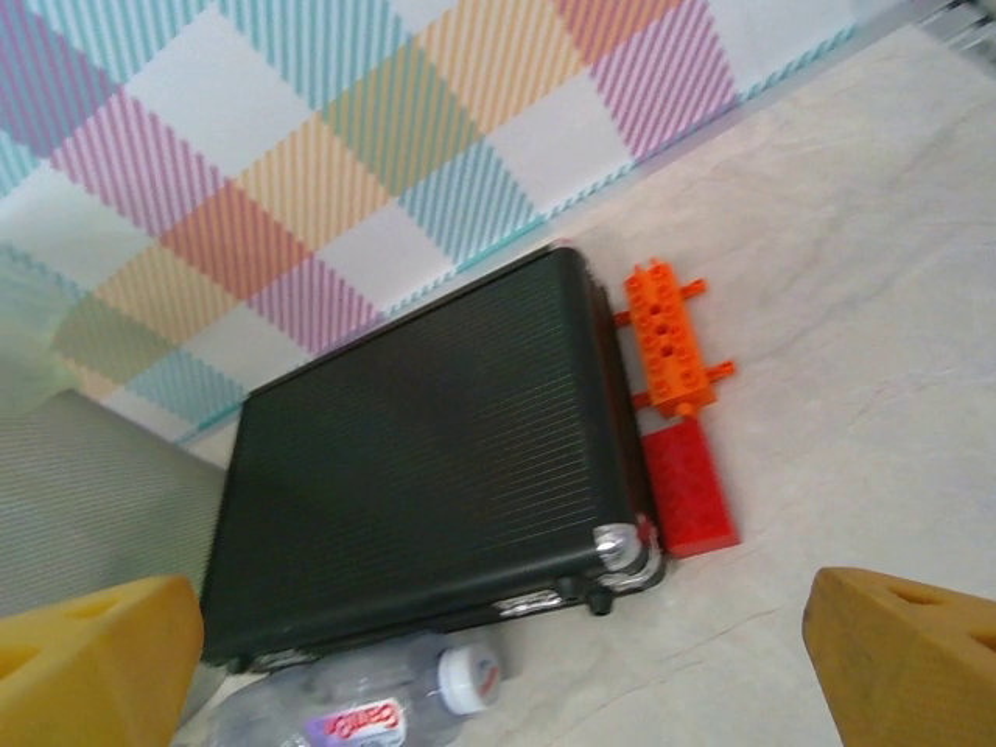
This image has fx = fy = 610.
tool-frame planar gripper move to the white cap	left by 0.013 m, down by 0.186 m
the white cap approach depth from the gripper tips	0.135 m
